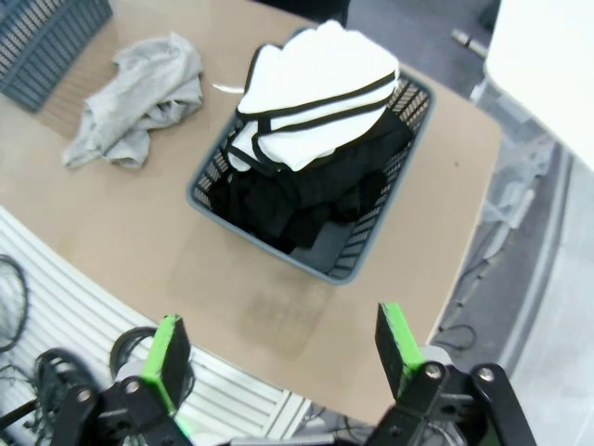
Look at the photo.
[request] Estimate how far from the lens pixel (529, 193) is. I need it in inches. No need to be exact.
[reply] Roughly 57 inches.
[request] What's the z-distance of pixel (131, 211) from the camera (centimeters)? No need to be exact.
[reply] Roughly 50 centimeters.
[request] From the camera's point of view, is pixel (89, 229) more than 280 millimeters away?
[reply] Yes.
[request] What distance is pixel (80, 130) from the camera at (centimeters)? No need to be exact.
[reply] Roughly 47 centimeters.
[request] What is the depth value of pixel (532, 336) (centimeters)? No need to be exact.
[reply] Roughly 131 centimeters.
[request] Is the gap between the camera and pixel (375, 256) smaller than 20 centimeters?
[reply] No.
